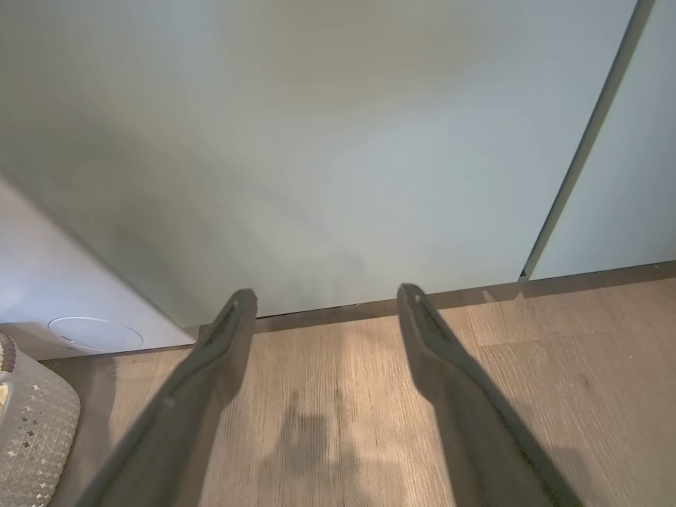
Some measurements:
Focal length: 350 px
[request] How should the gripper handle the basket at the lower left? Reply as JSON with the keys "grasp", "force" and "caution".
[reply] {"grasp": "pinch the upper rim", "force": "gentle", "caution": "keep it upright so nothing inside spills"}
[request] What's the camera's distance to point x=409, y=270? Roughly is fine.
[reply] 362 millimeters
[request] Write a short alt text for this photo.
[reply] Gripper facing pale panels above a wood-look floor
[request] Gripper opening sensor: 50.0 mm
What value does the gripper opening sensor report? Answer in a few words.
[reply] 50.0 mm
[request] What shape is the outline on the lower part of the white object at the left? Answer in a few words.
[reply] A flattened oval
